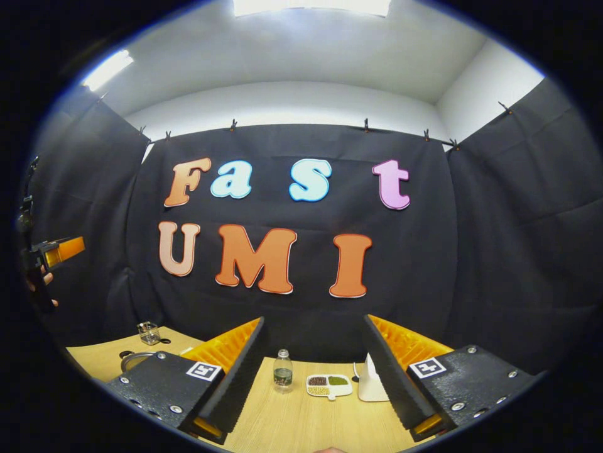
Distance (the spot at x=486, y=245, the small bottle at x=282, y=371): 88 cm
Distance (the spot at x=375, y=246, the spot at x=198, y=276): 76 cm
Distance (the spot at x=307, y=185, the spot at x=190, y=339): 94 cm
Distance (the spot at x=228, y=246, the spot at x=470, y=258): 102 cm
